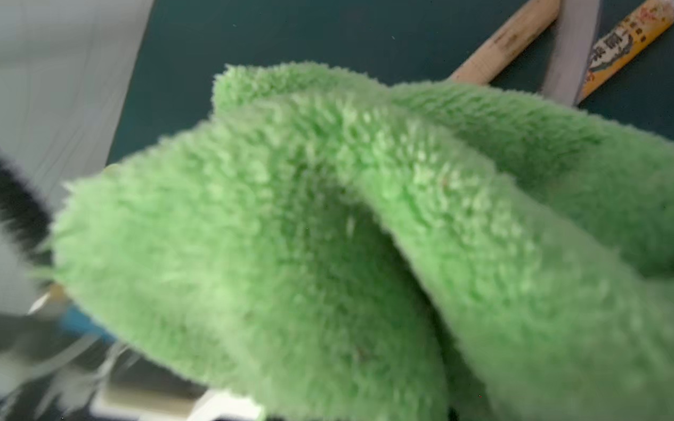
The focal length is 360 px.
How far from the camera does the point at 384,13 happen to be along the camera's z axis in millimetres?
323

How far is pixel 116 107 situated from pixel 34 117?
10.6cm

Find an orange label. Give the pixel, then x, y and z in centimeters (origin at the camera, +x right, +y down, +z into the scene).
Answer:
(631, 36), at (18.3, -10.0, 19.2)

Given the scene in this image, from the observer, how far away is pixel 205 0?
0.500 meters

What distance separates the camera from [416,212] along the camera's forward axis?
0.054 meters

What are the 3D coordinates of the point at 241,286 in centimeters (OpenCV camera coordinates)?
(-1.4, 1.0, 5.7)

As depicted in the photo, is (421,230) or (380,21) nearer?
(421,230)

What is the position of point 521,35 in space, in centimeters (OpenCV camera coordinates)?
(13.1, -11.6, 23.0)

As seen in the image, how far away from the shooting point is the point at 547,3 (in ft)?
0.723

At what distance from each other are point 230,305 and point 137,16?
0.703 metres

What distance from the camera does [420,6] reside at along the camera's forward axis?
0.300 metres

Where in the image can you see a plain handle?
(515, 30)

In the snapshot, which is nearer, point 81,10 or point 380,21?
point 380,21

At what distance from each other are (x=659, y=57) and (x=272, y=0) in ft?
1.265

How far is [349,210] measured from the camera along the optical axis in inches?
2.25

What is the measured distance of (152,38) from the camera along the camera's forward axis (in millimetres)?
580

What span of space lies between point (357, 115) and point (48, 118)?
0.702m

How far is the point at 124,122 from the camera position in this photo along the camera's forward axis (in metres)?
0.613

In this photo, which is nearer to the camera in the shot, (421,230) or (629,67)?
(421,230)
